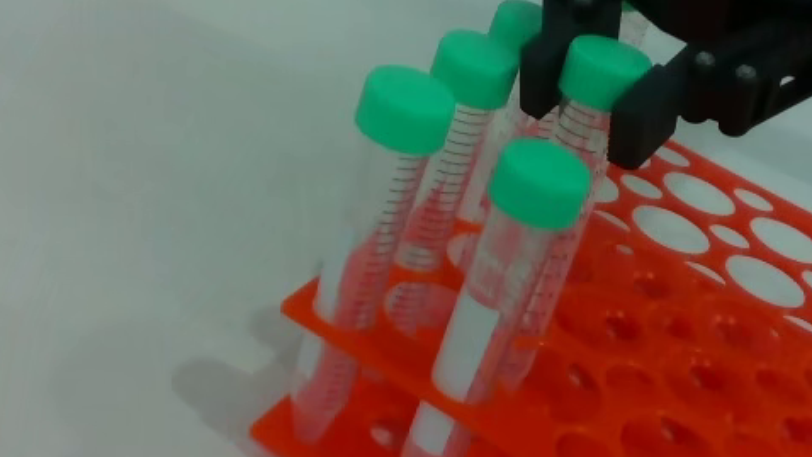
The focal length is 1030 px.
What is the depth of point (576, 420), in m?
0.258
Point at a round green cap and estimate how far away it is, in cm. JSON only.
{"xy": [476, 67], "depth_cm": 24.7}
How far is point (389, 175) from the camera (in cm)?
22.9
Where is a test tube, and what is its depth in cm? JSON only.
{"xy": [541, 182], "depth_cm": 21.1}
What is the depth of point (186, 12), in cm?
47.0
